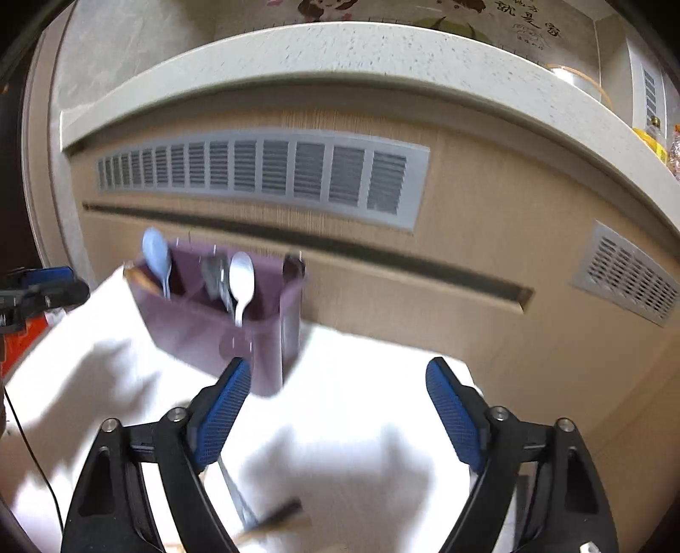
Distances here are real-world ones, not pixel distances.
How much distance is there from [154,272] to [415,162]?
0.296m

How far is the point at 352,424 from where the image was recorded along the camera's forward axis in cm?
22.6

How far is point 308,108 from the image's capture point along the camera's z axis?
7.95 inches

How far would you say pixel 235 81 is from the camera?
0.179 meters

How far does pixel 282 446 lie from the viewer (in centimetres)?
20.0

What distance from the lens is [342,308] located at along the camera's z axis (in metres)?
0.310

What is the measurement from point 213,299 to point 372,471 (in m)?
0.222

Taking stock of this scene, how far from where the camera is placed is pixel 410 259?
0.263 meters

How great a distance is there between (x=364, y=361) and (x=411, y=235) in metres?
0.150

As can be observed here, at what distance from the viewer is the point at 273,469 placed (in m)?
0.180

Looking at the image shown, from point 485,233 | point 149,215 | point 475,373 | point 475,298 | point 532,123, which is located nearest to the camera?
point 532,123

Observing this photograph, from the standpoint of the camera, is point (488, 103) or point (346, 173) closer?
point (488, 103)

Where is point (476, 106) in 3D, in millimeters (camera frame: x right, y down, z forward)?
(114, -150, 155)

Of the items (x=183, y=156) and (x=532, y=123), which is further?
(x=183, y=156)

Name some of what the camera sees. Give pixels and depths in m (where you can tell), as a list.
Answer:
- long grey vent grille (264, 170): 0.246 m
- metal utensil (215, 272): 0.235 m
- pale speckled counter (340, 47)
- pale blue spoon (155, 255): 0.239 m
- smaller grille (629, 277)
- purple utensil holder (204, 323): 0.192 m

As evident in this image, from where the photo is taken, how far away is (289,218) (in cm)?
26.9

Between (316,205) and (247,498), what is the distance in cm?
27.8

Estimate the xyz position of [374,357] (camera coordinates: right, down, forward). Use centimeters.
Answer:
(4.2, 8.2, 29.9)
